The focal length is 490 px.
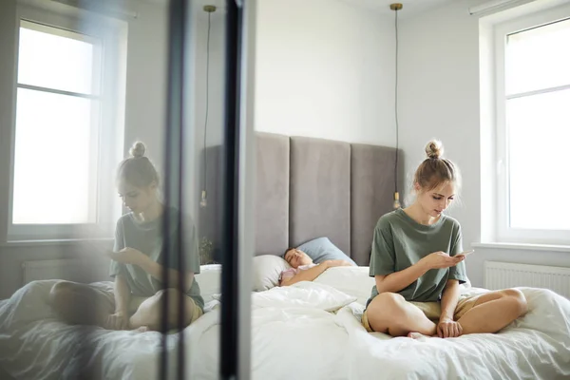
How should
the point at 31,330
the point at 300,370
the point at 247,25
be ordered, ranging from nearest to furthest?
the point at 31,330 → the point at 247,25 → the point at 300,370

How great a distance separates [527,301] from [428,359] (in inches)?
28.0

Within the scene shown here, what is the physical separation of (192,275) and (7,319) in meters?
0.14

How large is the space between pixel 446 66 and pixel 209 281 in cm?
343

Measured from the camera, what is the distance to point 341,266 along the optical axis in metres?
2.54

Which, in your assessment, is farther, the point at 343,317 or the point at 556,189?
the point at 556,189

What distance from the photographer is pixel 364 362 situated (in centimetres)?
134

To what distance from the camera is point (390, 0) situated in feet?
11.3

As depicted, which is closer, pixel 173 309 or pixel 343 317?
pixel 173 309

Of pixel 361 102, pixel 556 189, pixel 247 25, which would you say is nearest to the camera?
pixel 247 25

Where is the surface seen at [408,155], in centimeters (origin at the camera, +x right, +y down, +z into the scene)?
(94, -26, 370)

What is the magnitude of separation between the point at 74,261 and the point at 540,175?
335cm

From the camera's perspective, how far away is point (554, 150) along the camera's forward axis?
9.99 feet

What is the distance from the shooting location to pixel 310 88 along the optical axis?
3.28 m

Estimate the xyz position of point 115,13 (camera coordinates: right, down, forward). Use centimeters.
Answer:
(-10, -10, 28)

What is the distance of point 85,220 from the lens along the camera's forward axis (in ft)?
0.86

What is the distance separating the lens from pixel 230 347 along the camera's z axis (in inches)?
17.6

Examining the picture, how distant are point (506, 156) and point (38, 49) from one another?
3438 mm

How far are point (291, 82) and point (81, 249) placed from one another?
3.01m

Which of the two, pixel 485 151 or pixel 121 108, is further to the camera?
pixel 485 151

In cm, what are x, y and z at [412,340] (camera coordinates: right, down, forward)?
(39, 45, 147)

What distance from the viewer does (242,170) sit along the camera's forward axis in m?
0.47

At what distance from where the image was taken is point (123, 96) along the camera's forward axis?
286 mm
